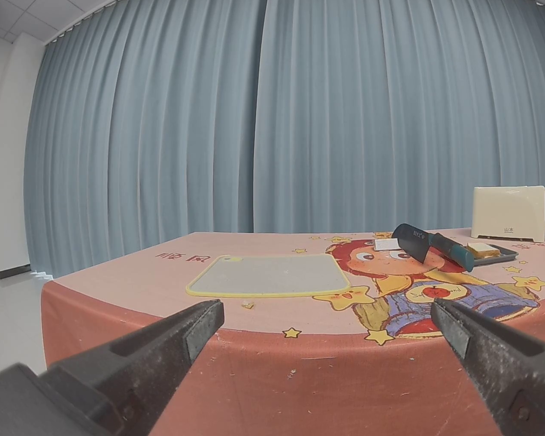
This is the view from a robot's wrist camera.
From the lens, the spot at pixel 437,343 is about 16.8 centimetres away.
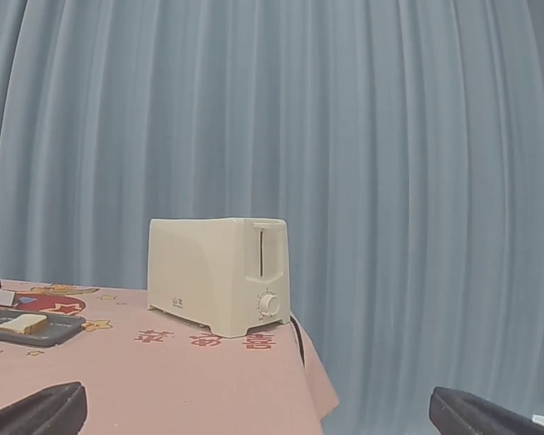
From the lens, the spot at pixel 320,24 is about 130.4 centimetres away.
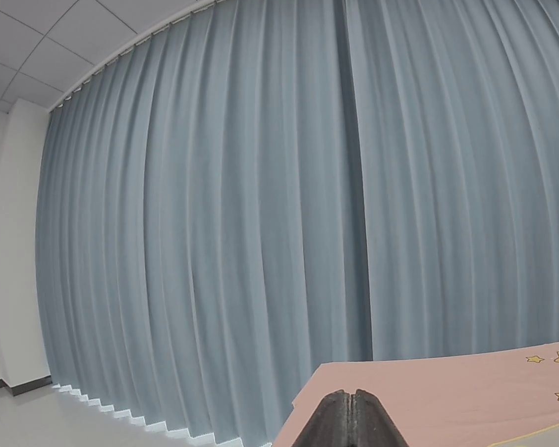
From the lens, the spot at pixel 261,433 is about 110.7 centimetres away.
